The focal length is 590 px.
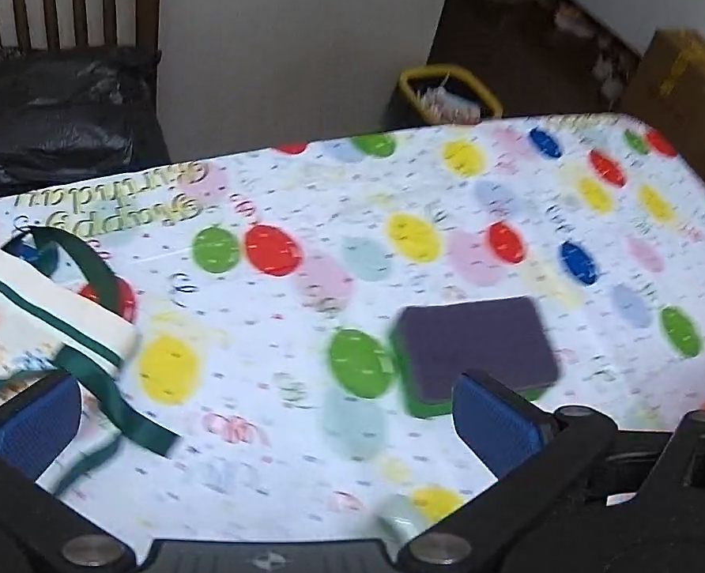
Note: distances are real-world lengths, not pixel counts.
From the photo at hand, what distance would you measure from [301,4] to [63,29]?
18.61 inches

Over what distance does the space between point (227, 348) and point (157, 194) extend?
0.452 ft

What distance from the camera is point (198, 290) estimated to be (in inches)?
14.85

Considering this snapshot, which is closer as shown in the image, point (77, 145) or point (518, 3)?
point (77, 145)

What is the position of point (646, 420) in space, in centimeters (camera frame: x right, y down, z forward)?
(22.0, 10.2, 39.4)

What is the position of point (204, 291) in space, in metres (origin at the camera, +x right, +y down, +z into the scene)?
(-0.096, 0.004, 0.377)

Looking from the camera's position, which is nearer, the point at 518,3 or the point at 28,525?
the point at 28,525

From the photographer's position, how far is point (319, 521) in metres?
0.31

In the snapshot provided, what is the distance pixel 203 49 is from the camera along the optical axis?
3.452 ft

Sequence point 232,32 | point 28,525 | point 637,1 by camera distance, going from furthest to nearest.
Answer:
1. point 637,1
2. point 232,32
3. point 28,525

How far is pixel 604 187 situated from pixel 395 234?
0.24 meters

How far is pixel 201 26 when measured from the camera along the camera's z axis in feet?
3.31

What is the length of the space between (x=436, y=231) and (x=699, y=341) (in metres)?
0.26

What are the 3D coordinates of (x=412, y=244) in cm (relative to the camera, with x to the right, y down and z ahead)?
(4.5, -3.1, 44.1)

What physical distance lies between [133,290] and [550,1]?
2.57 meters

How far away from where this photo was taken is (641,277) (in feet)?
1.56

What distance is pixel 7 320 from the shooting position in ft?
0.99

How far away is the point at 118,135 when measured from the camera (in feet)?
2.53

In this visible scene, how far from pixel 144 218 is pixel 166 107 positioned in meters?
0.81

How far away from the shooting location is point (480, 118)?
4.455 feet

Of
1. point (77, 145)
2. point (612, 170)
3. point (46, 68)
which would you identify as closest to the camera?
point (612, 170)

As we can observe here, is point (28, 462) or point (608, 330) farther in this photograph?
point (608, 330)

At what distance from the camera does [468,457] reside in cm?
35.3
